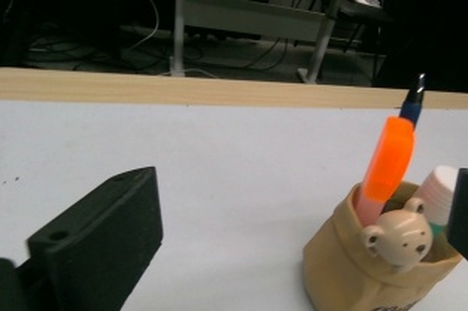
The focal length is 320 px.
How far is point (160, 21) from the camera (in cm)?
178.1
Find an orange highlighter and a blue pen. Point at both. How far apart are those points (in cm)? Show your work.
Orange highlighter: at (383, 168), depth ≈ 16.1 cm
Blue pen: at (413, 104), depth ≈ 17.7 cm
Gap in the image plane ≈ 4.2 cm
Depth gap = 17.7 - 16.1 = 1.6 cm
Distance = sqrt(gap in the image plane^2 + depth gap^2) = sqrt(4.2^2 + 1.6^2) = 4.5 cm
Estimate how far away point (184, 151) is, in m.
0.301
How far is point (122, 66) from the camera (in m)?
1.549
